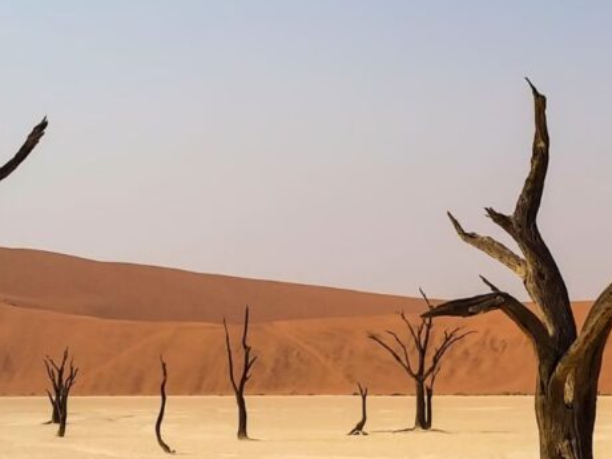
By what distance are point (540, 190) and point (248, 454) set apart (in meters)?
17.6

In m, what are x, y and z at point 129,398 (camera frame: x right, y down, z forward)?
(-10.17, 9.75, 65.58)

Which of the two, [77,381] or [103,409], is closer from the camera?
[103,409]

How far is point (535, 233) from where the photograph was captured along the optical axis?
28.4 ft

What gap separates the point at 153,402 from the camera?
59547 mm

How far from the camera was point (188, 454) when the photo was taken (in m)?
25.4

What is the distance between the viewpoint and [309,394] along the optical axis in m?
71.0

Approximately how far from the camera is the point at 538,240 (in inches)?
341

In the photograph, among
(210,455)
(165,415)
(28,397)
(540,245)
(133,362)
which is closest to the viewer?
(540,245)

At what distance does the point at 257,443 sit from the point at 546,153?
21.2m

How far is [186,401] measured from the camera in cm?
5955

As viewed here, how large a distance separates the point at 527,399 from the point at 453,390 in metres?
15.5

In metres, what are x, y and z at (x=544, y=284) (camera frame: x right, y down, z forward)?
(1.77, 0.41, 8.52)

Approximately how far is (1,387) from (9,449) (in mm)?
48546

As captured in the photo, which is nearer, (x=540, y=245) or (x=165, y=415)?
(x=540, y=245)

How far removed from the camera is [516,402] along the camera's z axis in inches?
2175

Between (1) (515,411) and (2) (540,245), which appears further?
(1) (515,411)

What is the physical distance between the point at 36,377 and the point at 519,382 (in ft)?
105

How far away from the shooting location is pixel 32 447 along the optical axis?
89.6 ft

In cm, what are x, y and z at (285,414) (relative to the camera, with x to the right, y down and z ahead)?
(-84, 749, 4610)

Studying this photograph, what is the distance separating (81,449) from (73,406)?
1121 inches

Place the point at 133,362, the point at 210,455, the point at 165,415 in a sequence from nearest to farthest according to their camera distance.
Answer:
1. the point at 210,455
2. the point at 165,415
3. the point at 133,362

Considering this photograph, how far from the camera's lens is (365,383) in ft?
251
